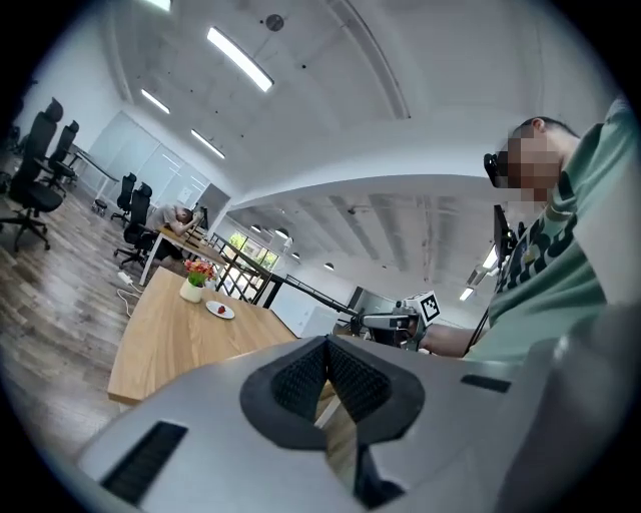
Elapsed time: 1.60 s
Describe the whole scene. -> This is a bright, open office with a wood-look floor, black office chairs and long ceiling lights. A wooden table in the middle holds flowers and a small plate, while a person in a green shirt with a device on their head stands at the right. Another person leans over a table in the background, and a gripper fills the bottom of the view.
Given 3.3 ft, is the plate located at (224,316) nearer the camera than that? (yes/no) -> yes
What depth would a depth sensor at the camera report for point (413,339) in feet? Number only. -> 1.0
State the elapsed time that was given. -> The elapsed time is 1.60 s.
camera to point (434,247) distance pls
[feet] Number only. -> 11.7
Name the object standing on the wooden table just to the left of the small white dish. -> It is a light-coloured vase holding red and yellow flowers.
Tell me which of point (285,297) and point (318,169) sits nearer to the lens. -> point (285,297)
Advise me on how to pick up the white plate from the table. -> Grip it gently by the rim and keep it level so the small red item on it doesn't slide off.
